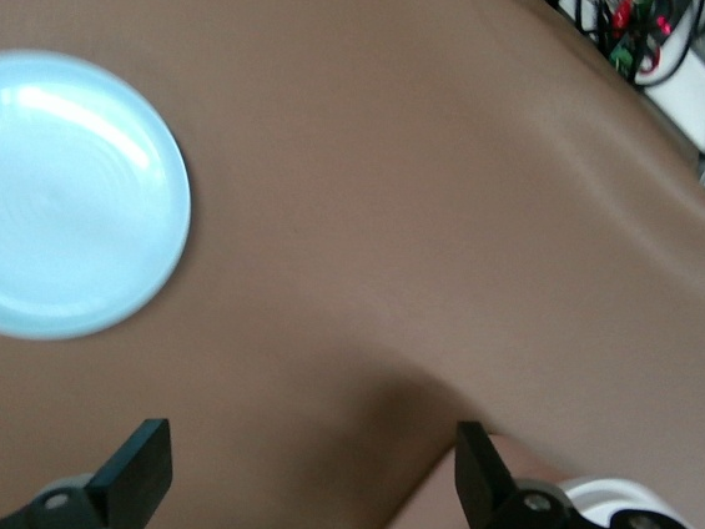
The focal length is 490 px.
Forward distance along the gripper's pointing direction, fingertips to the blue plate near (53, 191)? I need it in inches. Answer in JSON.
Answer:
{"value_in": 6.9}
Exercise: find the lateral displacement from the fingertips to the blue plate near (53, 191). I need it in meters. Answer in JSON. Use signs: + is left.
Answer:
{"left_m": 0.191}
